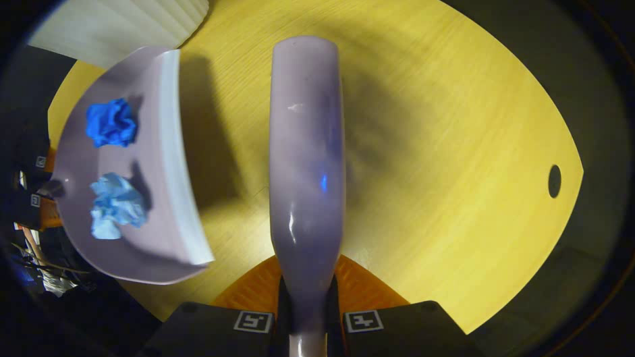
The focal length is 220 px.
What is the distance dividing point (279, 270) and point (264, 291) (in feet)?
0.069

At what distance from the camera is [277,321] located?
0.220ft

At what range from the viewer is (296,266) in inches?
3.58

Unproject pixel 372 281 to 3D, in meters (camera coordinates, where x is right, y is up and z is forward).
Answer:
(0.030, -0.061, 0.099)

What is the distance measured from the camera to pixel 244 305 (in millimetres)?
77

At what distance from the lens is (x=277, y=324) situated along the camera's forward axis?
0.214 ft

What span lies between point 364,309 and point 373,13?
268 mm

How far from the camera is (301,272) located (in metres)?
0.091

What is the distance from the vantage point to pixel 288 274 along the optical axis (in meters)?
0.094

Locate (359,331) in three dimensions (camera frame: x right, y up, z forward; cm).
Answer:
(1.6, -6.1, 5.7)

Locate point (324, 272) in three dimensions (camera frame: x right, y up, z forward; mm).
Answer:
(4, -51, 93)

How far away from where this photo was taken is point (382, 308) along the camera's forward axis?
0.229 feet

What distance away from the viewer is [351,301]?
8.3 centimetres

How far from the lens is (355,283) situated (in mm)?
98
